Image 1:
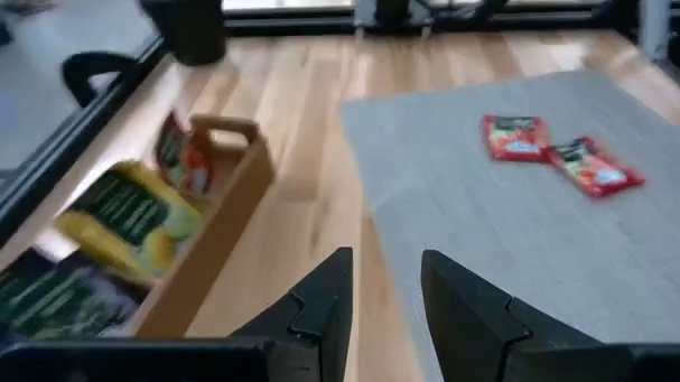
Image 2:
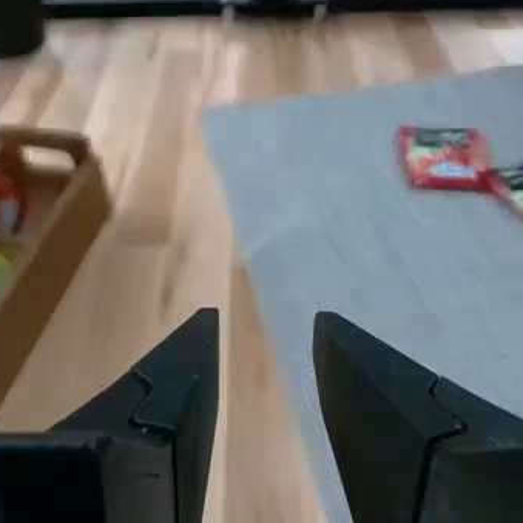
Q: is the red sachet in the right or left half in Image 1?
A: right
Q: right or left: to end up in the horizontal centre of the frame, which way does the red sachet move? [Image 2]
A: left
